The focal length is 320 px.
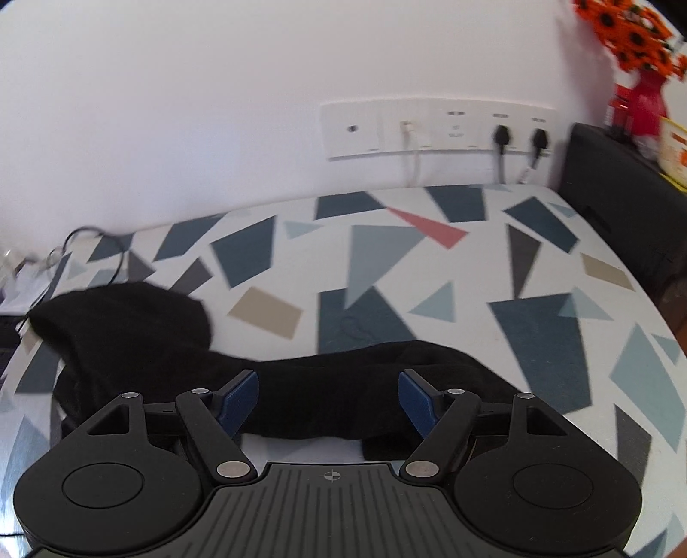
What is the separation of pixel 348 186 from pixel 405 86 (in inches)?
7.80

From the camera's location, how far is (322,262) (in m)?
0.394

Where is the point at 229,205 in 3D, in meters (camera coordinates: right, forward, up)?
(-0.173, 0.535, 0.163)

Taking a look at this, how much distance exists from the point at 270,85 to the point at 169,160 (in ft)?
0.706

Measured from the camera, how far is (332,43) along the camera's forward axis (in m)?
0.358

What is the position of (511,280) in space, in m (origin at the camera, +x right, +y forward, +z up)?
(0.214, 0.329, 0.020)

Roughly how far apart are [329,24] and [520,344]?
0.478 meters

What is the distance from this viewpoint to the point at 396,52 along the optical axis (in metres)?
0.365

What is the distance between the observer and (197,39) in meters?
0.333

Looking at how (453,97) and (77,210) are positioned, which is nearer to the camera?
(453,97)

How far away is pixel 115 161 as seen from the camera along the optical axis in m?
0.453

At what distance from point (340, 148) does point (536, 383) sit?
42.7 cm

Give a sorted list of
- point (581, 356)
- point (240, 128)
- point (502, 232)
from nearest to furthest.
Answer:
1. point (581, 356)
2. point (502, 232)
3. point (240, 128)

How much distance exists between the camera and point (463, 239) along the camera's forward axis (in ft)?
1.288

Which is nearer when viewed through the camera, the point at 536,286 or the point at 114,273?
the point at 536,286

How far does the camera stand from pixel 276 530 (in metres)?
0.041

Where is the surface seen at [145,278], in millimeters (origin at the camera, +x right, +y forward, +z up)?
(-271, 426, 29)

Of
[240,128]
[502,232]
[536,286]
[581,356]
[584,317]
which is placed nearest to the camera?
[581,356]

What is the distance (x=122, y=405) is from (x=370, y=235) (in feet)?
1.261

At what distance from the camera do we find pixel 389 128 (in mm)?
449

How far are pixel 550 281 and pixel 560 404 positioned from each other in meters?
0.166

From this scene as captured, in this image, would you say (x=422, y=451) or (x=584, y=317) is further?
(x=584, y=317)

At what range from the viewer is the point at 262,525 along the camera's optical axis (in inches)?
1.64
